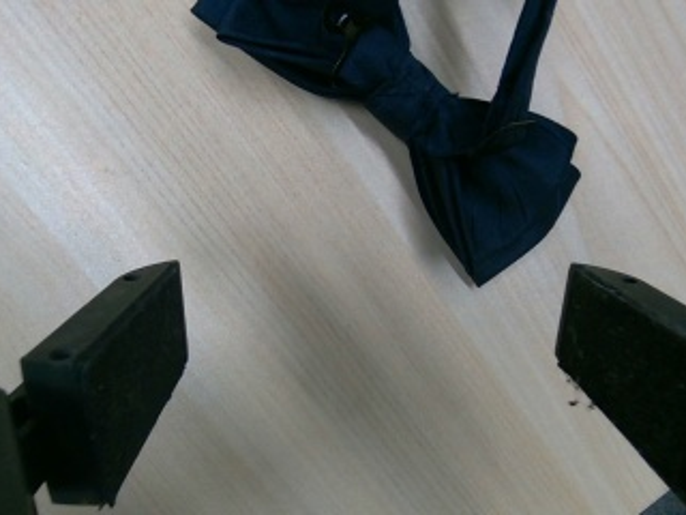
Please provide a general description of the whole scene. A dark navy bow tie with a strap lies on a pale, wood-grained surface near the top of the view. Two black gripper fingers extend into the view from the left and right sides, with open space between them.
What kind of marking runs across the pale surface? Fine, wood-like grain lines
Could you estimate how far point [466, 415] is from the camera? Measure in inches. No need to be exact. about 6 inches
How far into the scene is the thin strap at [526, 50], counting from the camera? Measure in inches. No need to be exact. about 5 inches
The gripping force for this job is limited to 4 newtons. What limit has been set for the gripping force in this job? The gripping force is limited to 4 newtons.
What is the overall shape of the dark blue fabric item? A bow shape
